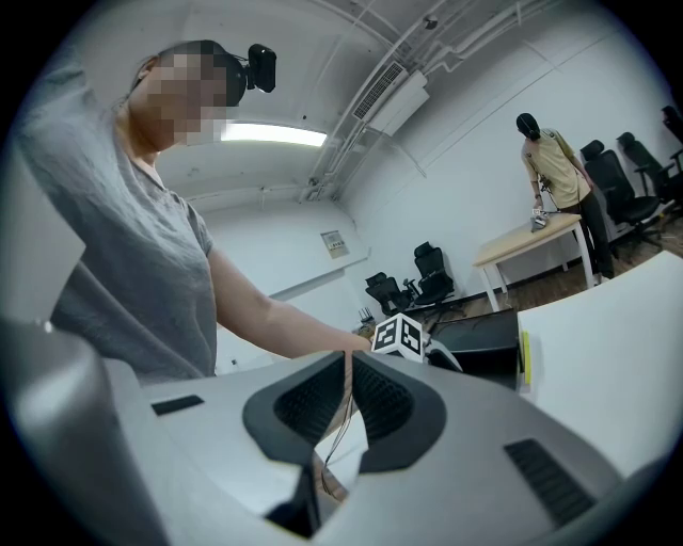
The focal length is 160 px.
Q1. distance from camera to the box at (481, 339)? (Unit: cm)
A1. About 28.4 centimeters from the camera.

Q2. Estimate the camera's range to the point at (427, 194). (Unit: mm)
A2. Maybe 2098 millimeters.

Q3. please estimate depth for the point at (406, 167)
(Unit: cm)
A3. 217.1 centimeters, roughly.

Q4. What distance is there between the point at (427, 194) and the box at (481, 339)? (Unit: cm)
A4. About 241.9 centimeters apart.

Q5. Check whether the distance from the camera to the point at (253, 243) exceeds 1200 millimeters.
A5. yes

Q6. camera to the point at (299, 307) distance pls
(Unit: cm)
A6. Estimated at 235.4 centimeters.

